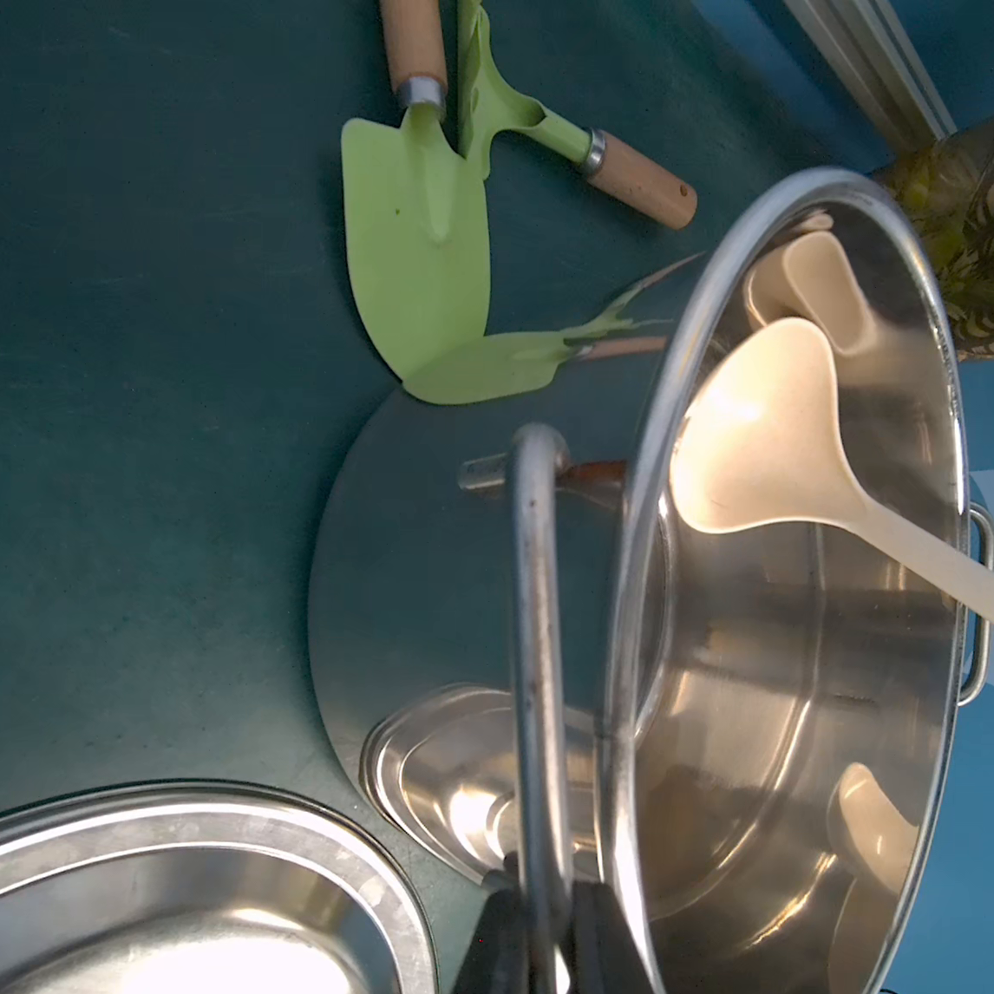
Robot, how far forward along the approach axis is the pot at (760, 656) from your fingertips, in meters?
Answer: 0.187
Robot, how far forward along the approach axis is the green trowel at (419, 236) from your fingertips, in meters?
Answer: 0.215
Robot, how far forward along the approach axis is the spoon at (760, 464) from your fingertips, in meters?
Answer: 0.167
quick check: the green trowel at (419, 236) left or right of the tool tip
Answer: left
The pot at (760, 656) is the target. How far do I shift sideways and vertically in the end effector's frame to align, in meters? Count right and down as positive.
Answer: [0.107, 0.103]
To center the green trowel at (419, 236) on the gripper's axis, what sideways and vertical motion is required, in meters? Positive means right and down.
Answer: [-0.060, -0.084]
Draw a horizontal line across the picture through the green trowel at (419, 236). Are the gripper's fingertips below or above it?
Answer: Below
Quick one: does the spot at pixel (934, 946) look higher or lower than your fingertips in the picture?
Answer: Lower
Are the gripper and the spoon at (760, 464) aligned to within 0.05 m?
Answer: No
